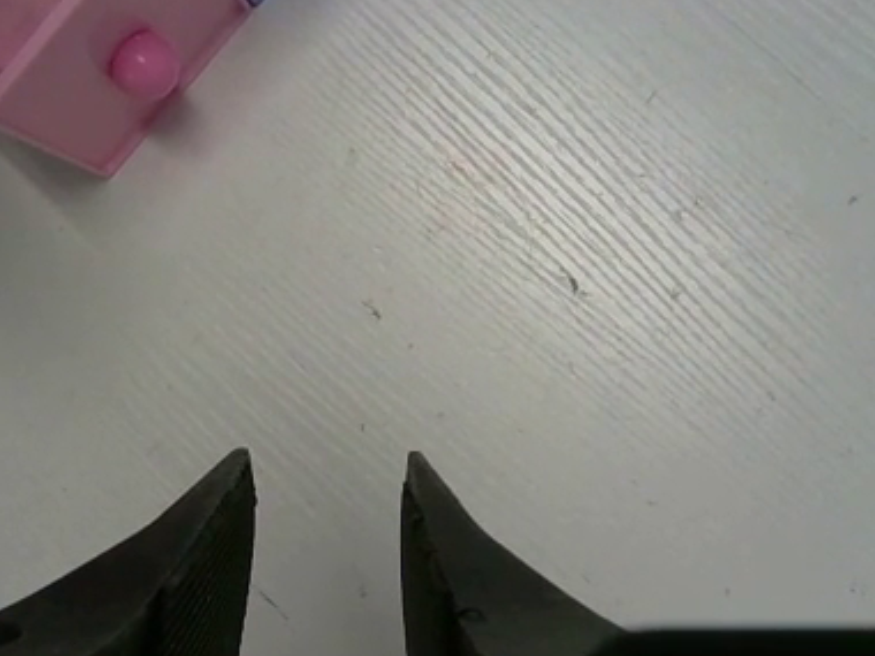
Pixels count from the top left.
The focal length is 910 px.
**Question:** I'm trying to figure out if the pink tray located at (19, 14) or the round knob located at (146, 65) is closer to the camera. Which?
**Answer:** the round knob

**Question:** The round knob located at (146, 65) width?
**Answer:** 0.8 inches

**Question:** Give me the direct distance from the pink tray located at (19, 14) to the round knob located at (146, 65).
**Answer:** 3.1 inches

